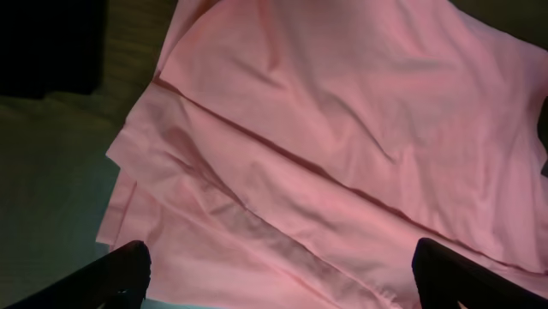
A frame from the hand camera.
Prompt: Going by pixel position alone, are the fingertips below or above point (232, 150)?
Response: below

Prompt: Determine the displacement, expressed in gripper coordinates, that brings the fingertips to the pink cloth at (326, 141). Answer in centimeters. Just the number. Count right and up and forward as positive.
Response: (5, -3, 17)

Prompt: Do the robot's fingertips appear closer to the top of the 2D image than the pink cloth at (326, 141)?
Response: no

